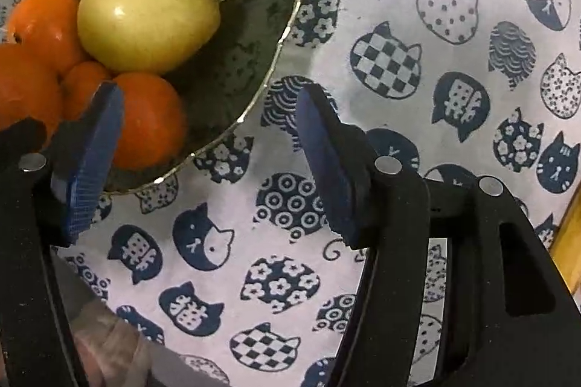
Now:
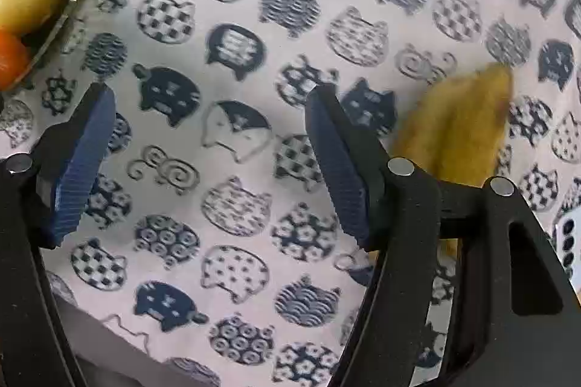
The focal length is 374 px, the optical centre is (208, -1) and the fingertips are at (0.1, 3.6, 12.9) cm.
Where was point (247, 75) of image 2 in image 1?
[469, 134]
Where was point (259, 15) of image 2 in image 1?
[487, 62]
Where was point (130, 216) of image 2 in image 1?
[316, 297]
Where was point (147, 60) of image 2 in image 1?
[365, 119]
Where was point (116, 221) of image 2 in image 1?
[297, 304]
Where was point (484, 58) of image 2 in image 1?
out of view
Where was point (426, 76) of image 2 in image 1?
out of view
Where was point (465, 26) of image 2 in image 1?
out of view
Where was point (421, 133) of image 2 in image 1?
out of view
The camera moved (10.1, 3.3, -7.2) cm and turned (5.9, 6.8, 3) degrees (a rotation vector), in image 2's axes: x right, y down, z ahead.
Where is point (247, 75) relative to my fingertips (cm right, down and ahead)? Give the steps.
Same point in image 1: (469, 134)
Lens distortion: too large to triangulate
Estimated depth ≈ 23.4 cm
Right of the camera ≈ 2.5 cm
Down from the camera ≈ 4.9 cm
From the fingertips = (right, down, depth) − fingertips = (2.5, 4.9, 23.4) − (0.1, 3.6, 12.9) = (2.4, 1.3, 10.5) cm
Between the fingers? no
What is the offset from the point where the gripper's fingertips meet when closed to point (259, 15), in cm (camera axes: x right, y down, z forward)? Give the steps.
Same point in image 1: (487, 62)
Lens distortion: too large to triangulate
Estimated depth ≈ 24.4 cm
Right of the camera = (x − centre x) × depth / focal length = (259 − 208) × 24.4 / 374 = 3.3 cm
Down from the camera = (y − centre y) × depth / focal length = (15 − (-1)) × 24.4 / 374 = 1.0 cm
From the fingertips = (right, down, depth) − fingertips = (3.3, 1.0, 24.4) − (0.1, 3.6, 12.9) = (3.2, -2.6, 11.5) cm
Between the fingers? no
